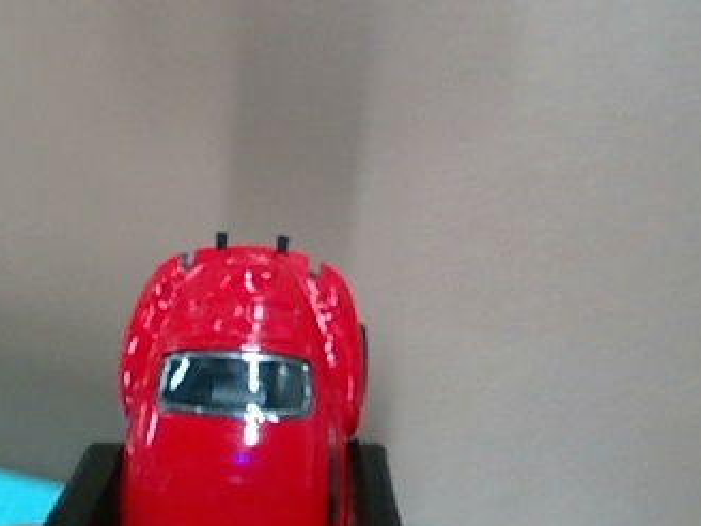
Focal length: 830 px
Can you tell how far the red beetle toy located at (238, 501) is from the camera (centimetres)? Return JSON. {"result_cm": 14.3}
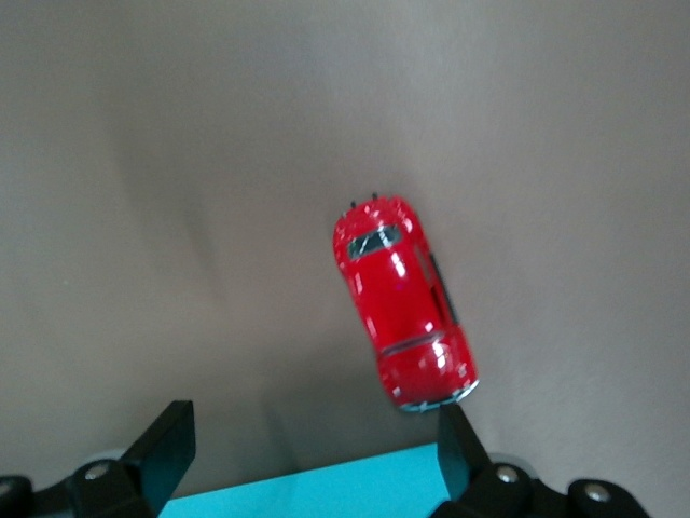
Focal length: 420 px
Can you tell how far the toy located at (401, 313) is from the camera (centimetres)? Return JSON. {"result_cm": 18.3}
